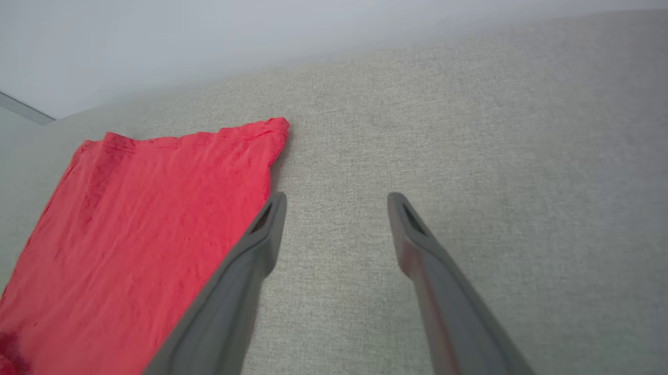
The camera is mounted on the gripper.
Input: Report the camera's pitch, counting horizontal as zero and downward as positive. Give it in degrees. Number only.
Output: 62
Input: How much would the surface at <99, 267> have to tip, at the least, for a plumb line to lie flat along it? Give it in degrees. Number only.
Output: 88
